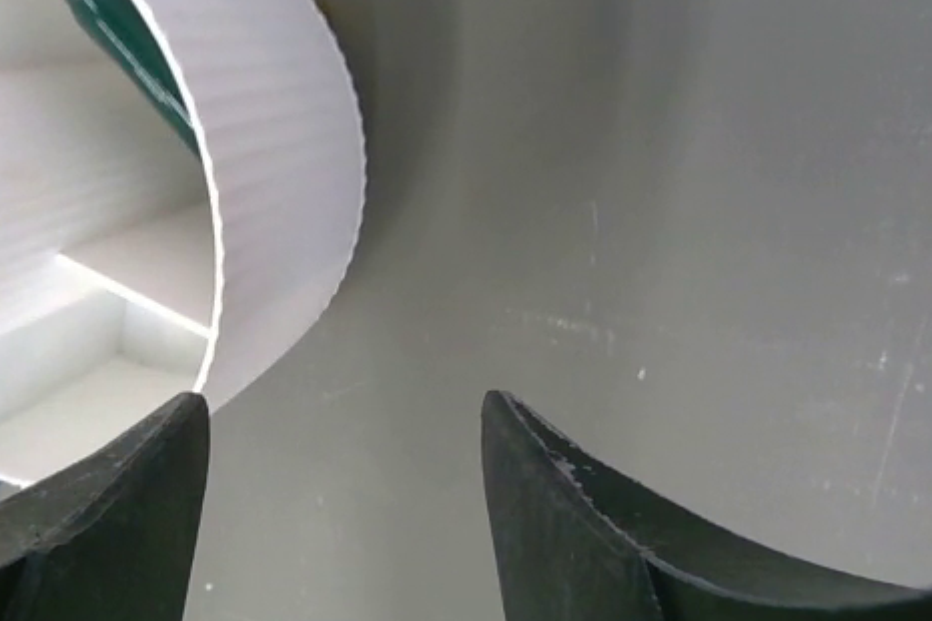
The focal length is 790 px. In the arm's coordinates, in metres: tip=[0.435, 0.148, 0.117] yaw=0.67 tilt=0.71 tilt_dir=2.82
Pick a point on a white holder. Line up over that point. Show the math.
White holder: pixel (93, 273)
Spot straight below the gripper: (486, 282)
Offset right in the image ≈ -0.062 m
Offset up in the image ≈ 0.018 m
Image right, in the arm's axes = (cos(yaw), sin(yaw)) = (cos(0.67), sin(0.67)) = (0.784, 0.621)
Image up, in the arm's axes = (-sin(yaw), cos(yaw)) = (-0.621, 0.784)
Move = offset right × image right + offset up × image up = -0.062 × (0.784, 0.621) + 0.018 × (-0.621, 0.784) = (-0.060, -0.024) m
New position = tip + move = (0.435, 0.148) + (-0.060, -0.024) = (0.375, 0.124) m
Distance to move = √((-0.060)² + (-0.024)²) = 0.065 m
Already lined up (within 0.02 m)? 0.065 ≥ 0.02, so no
